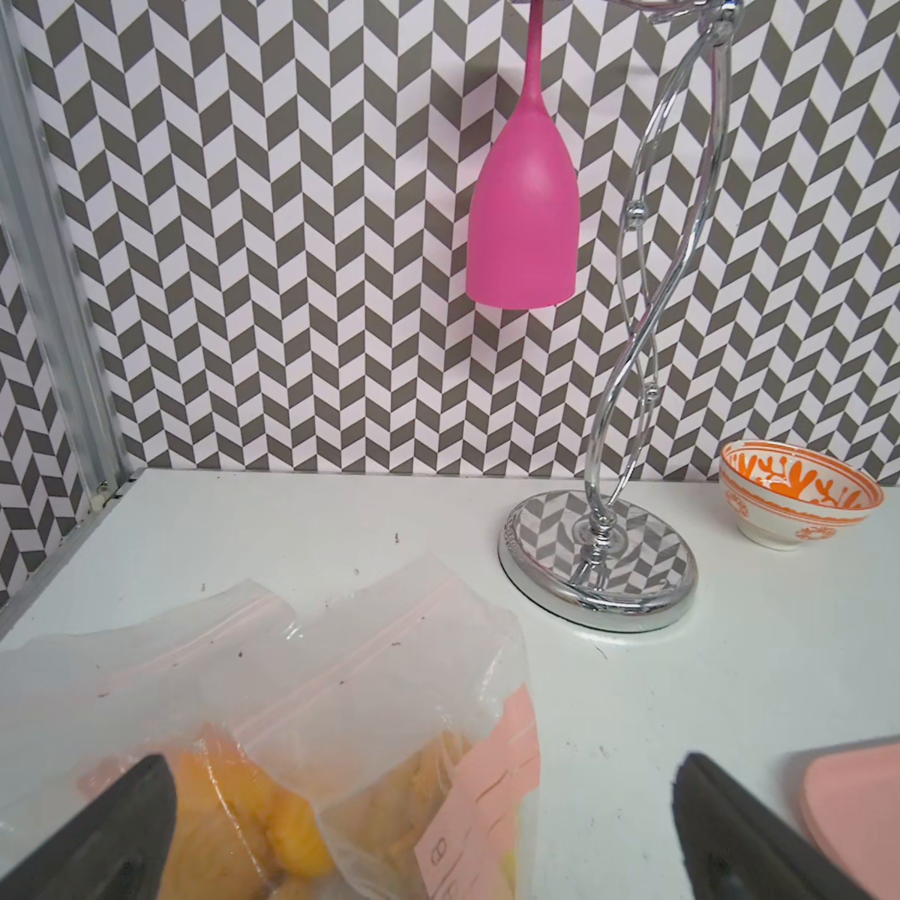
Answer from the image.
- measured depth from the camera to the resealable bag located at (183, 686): 0.288 meters
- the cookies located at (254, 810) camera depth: 0.197 meters
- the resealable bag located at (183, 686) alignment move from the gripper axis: 0.122 meters to the left; 0.143 meters down
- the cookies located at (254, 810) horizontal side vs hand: Left
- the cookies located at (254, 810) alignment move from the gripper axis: 0.056 meters to the left; 0.110 meters down
